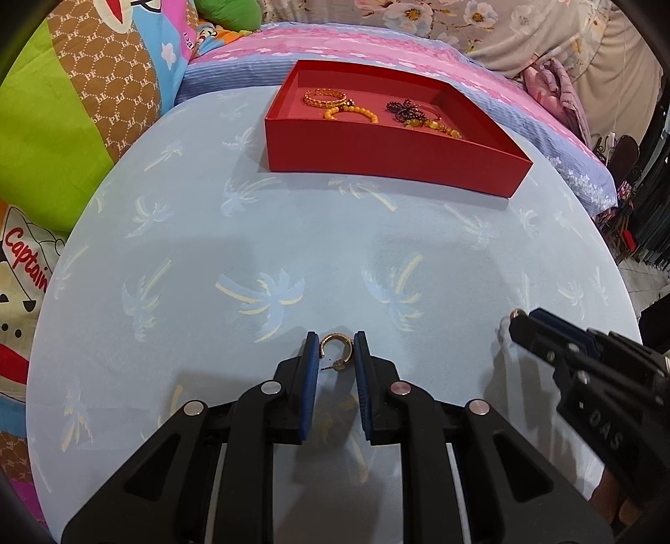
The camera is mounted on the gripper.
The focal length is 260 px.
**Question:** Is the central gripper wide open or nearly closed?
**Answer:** The gripper is nearly closed, with a small gap between its tips.

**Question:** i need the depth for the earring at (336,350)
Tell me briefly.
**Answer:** Somewhere near 12.7 cm.

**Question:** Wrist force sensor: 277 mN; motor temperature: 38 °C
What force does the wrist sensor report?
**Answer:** The wrist sensor reports a force of 277 mN.

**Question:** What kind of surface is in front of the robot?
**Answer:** It is a rounded table with a pale blue, palm-patterned top.

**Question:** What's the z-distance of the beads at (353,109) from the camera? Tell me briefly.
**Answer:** Approximately 27.3 cm.

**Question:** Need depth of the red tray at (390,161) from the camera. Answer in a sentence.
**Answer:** That's 18.8 cm.

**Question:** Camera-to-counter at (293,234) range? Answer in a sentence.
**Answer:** It's about 16.3 cm away.

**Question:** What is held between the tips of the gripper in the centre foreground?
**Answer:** A small gold-coloured hoop

